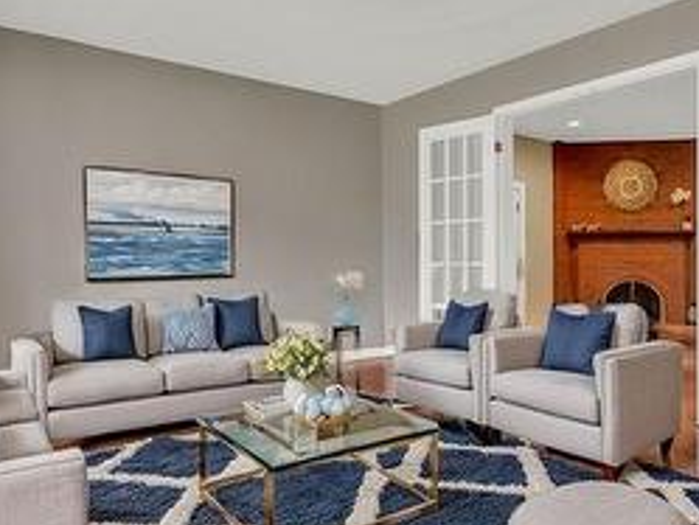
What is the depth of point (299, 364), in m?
2.762
